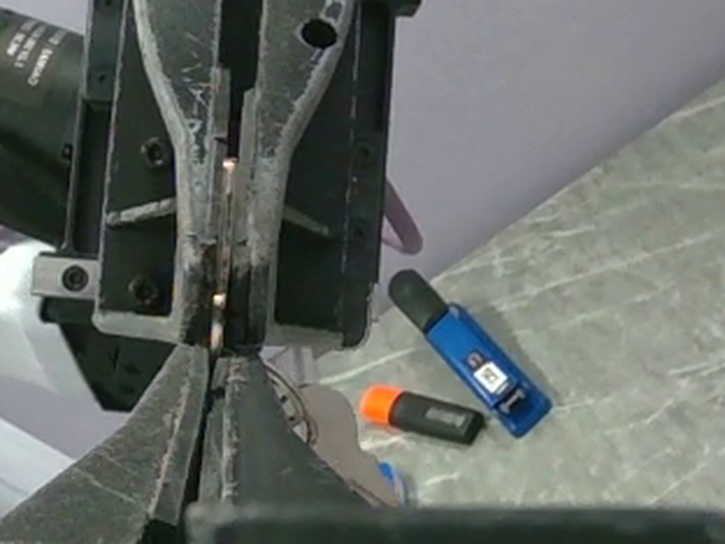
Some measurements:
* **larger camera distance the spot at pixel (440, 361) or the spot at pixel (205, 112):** spot at pixel (440, 361)
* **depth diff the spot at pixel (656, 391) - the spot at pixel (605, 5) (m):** -0.12
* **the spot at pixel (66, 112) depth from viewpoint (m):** 0.29
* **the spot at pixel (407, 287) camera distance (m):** 0.73
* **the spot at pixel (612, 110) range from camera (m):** 0.78
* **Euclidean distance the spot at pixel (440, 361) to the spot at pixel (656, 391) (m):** 0.18
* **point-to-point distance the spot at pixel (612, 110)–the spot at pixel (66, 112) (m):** 0.56
